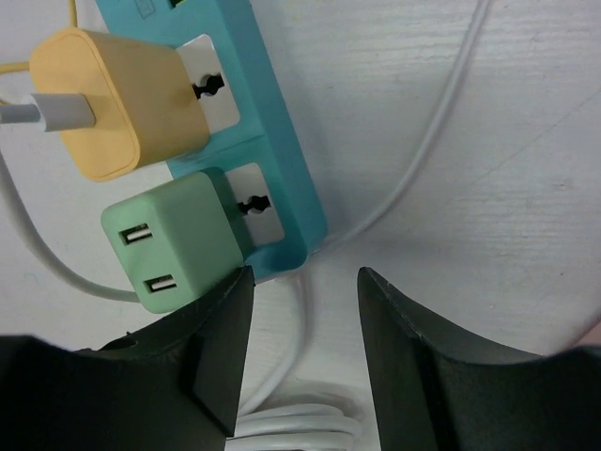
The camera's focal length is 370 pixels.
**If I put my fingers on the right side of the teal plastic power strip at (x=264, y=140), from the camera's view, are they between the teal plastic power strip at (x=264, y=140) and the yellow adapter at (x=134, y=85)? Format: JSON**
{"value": "no"}

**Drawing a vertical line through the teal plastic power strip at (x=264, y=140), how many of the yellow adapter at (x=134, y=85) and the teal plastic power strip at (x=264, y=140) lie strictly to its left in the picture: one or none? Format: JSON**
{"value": "one"}

